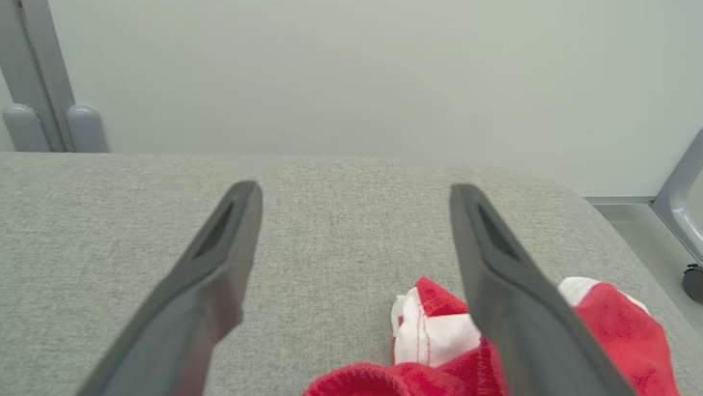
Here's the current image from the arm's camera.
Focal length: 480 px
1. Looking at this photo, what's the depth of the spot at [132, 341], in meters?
0.069 meters
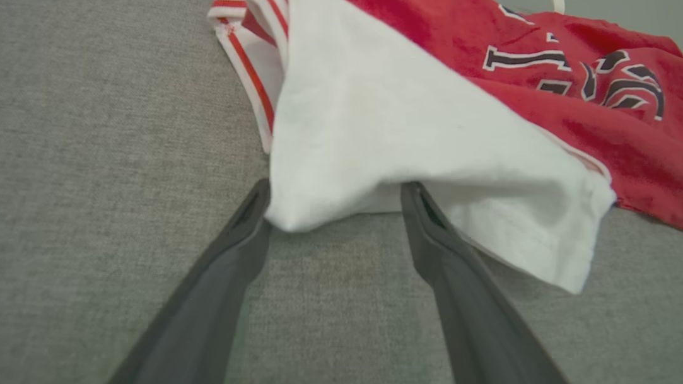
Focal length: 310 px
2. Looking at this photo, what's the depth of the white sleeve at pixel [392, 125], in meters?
0.100 meters
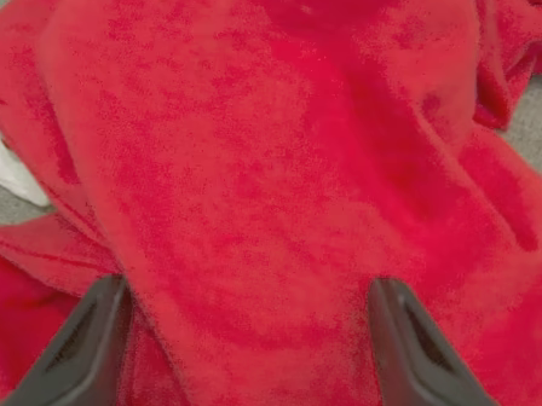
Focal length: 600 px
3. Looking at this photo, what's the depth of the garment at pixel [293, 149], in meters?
0.110 meters
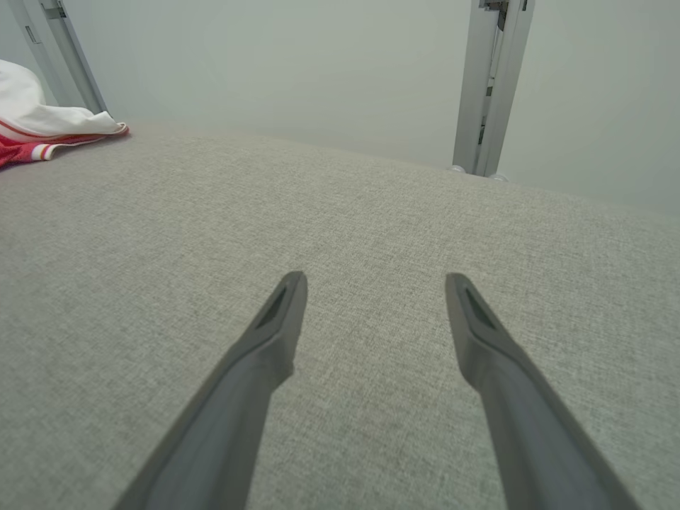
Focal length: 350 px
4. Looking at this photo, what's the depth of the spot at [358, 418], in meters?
0.128 meters
